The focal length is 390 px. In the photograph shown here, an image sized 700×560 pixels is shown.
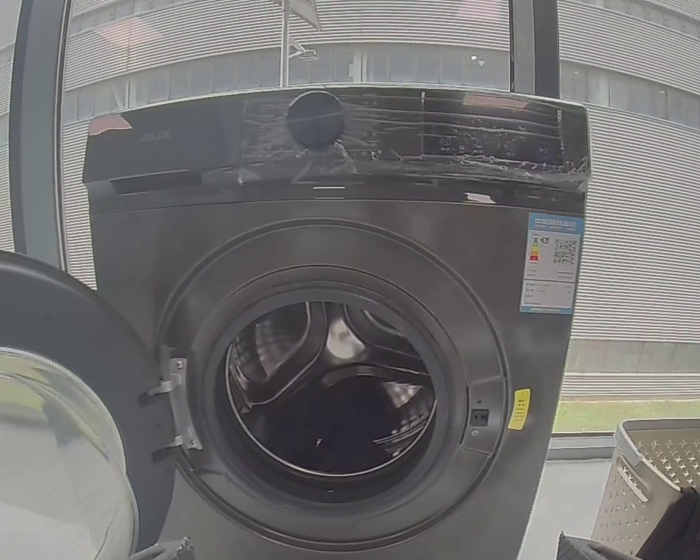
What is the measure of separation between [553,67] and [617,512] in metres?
0.999

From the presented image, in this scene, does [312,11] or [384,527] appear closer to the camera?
[384,527]

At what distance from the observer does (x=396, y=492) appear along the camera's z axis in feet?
1.509

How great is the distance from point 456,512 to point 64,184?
1.438 meters

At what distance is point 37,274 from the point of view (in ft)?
1.016

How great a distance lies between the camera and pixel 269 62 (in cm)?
103.4

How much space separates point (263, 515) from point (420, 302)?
0.377 meters

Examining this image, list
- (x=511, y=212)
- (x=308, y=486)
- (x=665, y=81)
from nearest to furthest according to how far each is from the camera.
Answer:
(x=511, y=212)
(x=308, y=486)
(x=665, y=81)

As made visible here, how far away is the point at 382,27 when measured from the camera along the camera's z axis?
992 mm

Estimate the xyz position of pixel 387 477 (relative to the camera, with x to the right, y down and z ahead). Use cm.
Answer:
(5.2, 28.0, 50.1)

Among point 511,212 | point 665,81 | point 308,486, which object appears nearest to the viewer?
point 511,212

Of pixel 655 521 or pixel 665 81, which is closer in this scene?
pixel 655 521

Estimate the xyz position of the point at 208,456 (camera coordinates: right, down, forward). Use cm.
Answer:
(-19.8, 23.8, 47.9)

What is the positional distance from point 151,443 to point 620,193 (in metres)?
1.254

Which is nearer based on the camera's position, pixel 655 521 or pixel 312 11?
pixel 655 521

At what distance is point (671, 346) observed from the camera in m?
1.024

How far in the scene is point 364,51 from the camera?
1004mm

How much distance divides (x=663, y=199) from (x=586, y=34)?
52.7 centimetres

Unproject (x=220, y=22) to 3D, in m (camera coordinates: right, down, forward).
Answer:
(-0.377, -0.770, 1.029)

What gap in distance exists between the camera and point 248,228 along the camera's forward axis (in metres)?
0.425

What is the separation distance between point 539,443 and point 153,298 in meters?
0.520

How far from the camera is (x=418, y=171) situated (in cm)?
39.3

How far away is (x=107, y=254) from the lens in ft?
1.454
